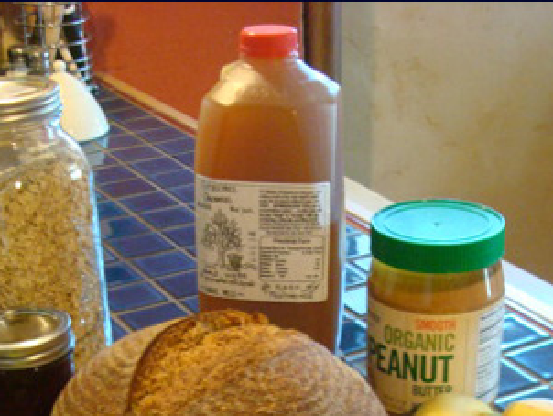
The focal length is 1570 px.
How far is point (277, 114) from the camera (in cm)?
99.9
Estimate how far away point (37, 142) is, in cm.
102.6
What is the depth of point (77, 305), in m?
1.06
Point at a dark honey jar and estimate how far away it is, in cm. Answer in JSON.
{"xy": [22, 372], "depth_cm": 96.9}
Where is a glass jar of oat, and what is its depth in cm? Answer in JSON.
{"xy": [15, 209], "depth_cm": 101.3}
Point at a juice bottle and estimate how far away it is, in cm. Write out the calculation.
Position in the image: (271, 189)
Edges: (264, 28), (279, 325)
Size in pixels = sqrt((279 - 264)^2 + (325 - 28)^2) = 297 px
Physical size: about 19.3 cm
Depth = focal length * physical size / size in pixels = 1570 * 19.3 / 297 = 102.0 cm
